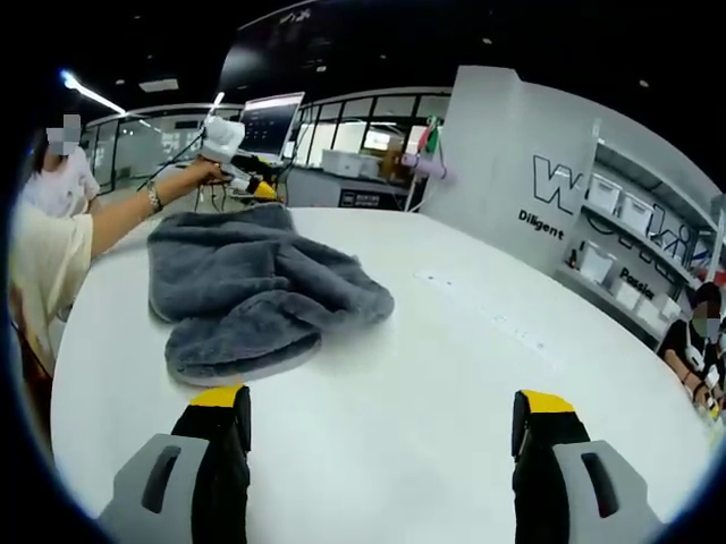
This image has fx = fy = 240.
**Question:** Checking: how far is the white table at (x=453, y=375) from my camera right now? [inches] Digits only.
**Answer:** 8.9

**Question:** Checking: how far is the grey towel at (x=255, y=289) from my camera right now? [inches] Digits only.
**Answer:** 8.0

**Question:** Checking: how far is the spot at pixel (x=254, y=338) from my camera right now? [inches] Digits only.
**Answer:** 7.1

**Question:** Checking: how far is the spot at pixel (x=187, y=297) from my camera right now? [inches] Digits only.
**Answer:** 7.0

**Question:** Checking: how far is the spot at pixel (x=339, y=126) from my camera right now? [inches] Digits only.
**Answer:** 184.1

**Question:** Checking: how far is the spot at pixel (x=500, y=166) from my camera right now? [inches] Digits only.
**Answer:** 83.4

